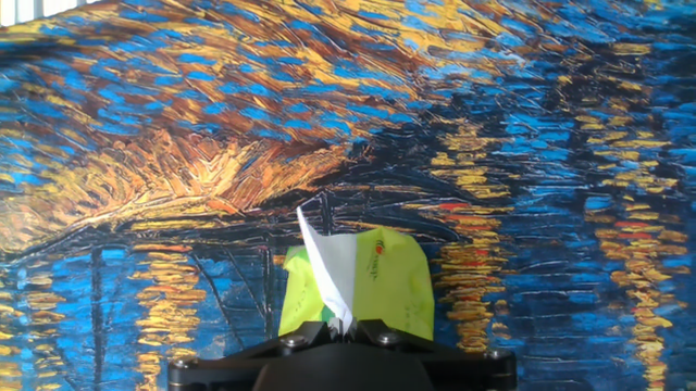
Less than 52 centimetres between the lens and pixel [92, 288]?
=> yes
Find the real distance, not the image one, between pixel [120, 172] and pixel [248, 213]. Report lengths in cm. A rough figure will do. Write numbers in words.
=> eleven centimetres
What distance separates pixel [4, 120] from the camera, in cm? A rough figure will do. Write numbers in words.
=> forty-two centimetres
Range to pixel [385, 127], in cm? A rough figure will do. Write numbers in words.
=> forty-one centimetres
How far away from the viewer does pixel [120, 172] sit, in cm? A rough figure will do. Write numbers in words.
=> forty-one centimetres
Guess how far pixel [83, 209] is from the lens. Report lengths in cm. A rough figure will do. Write numbers in words.
=> forty-one centimetres
Is pixel [248, 213] in excess of 100 centimetres from the lens?
=> no
At what distance from the camera does pixel [54, 307] appear, in cm? A rough figure will do. Write numbers in words.
=> forty centimetres
